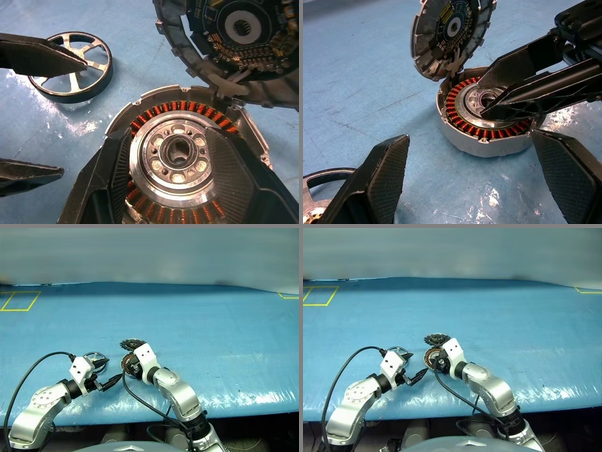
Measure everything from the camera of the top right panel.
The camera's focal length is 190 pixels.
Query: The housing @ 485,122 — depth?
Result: 0.143 metres
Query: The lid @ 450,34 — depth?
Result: 0.145 metres
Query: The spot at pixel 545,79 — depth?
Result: 0.112 metres
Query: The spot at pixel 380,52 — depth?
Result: 0.258 metres
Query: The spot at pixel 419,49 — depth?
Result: 0.128 metres
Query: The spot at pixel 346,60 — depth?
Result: 0.246 metres
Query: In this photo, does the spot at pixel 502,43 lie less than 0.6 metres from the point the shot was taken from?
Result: yes
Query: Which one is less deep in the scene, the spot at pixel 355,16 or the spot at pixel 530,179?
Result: the spot at pixel 530,179
